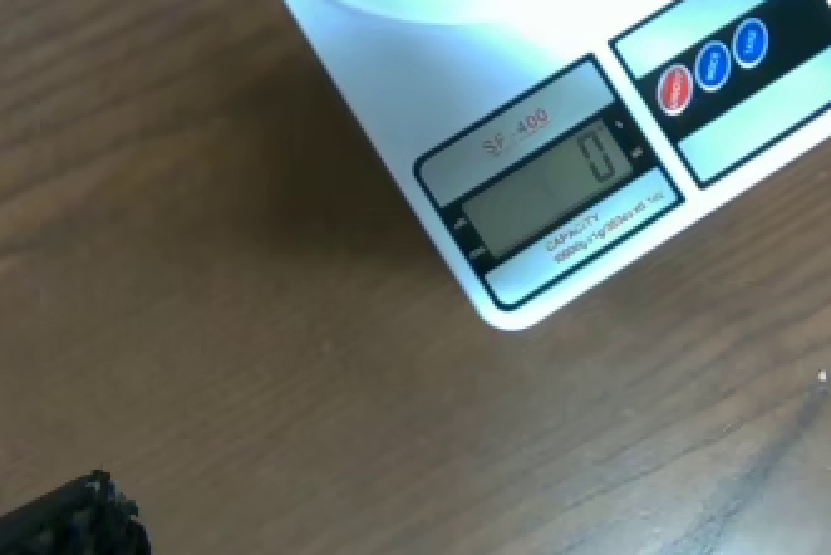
Q: If the camera were level and pointing due north, would the white scale at pixel 591,64 be toward the west or east?
A: east
Q: Placing a thin print of this photo face up on a lightbox and looking down, which side would the grey display appear on: right or left?
A: right
